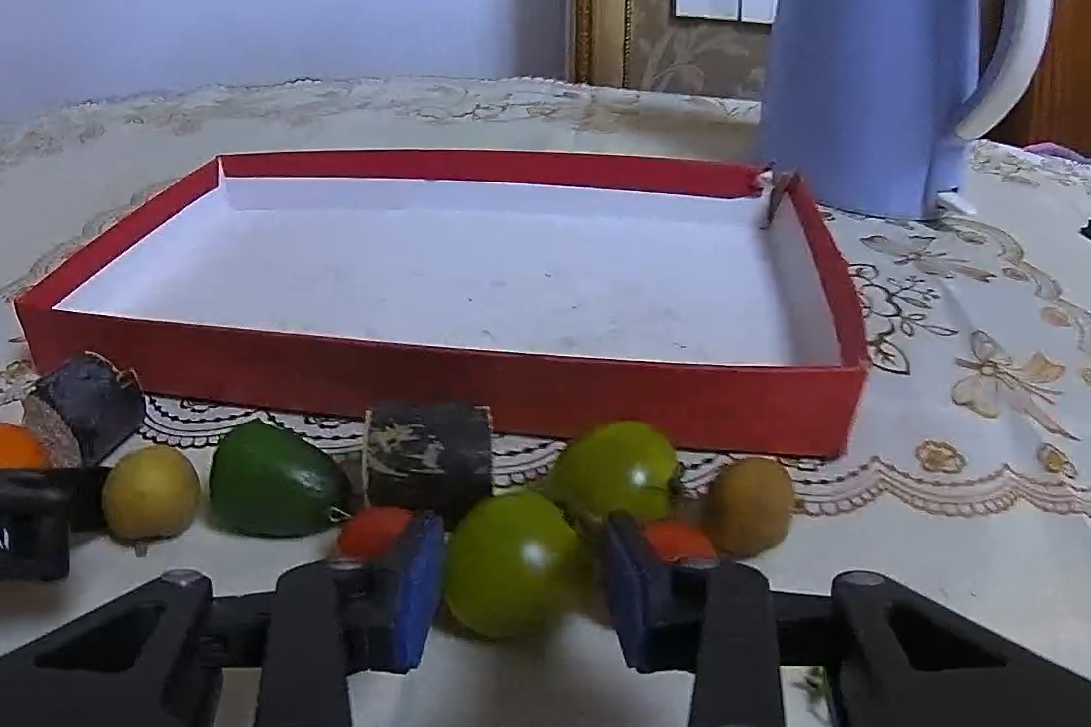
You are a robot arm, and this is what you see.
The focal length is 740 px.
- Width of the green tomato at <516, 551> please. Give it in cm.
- Looks like 3.4cm.
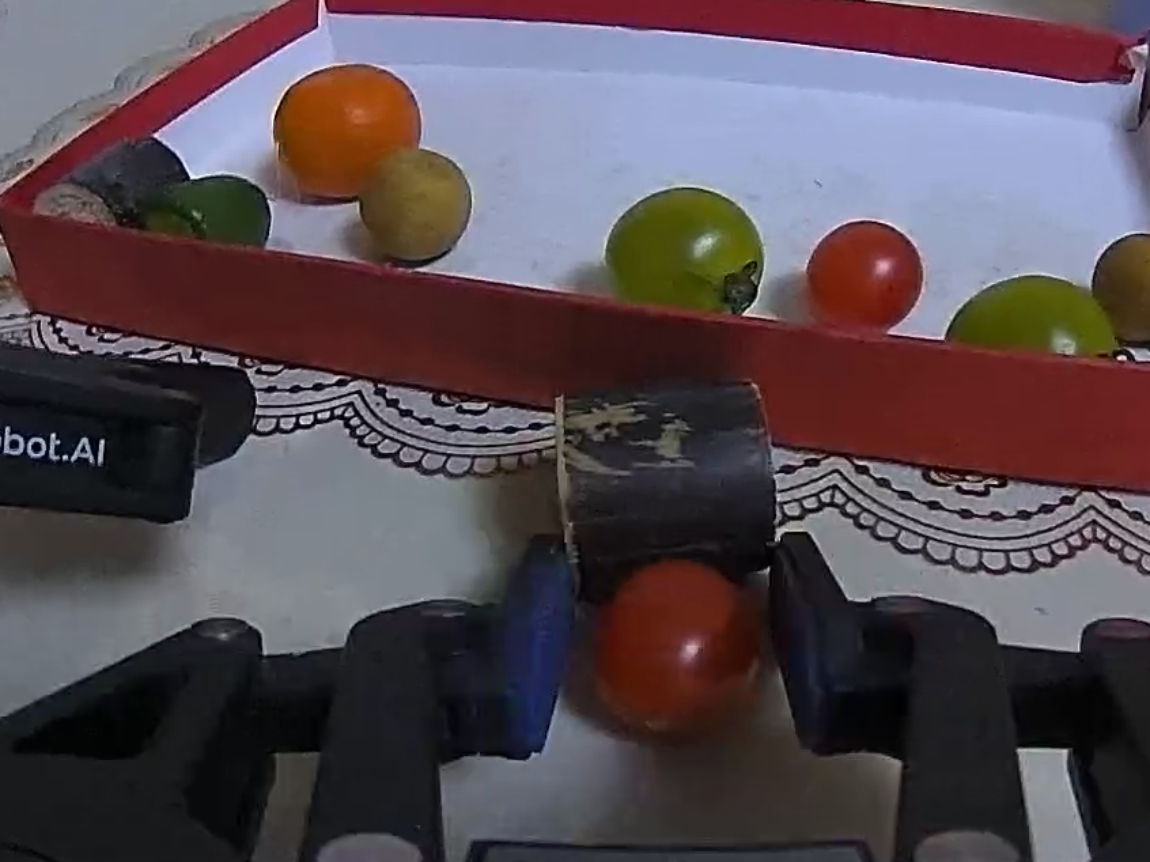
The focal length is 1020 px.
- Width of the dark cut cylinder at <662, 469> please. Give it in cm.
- Looks like 2.9cm.
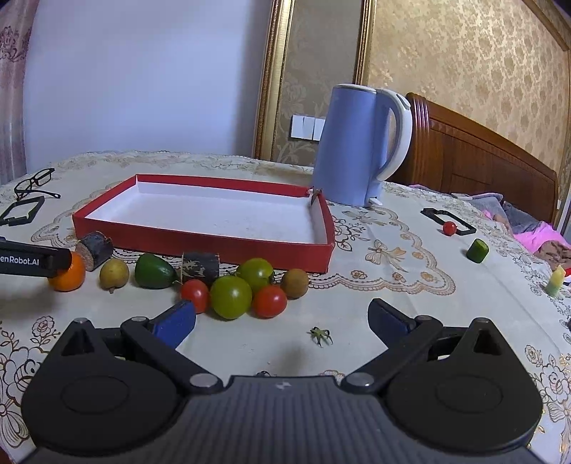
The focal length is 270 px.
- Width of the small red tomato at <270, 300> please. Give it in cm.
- Looks like 2.9cm.
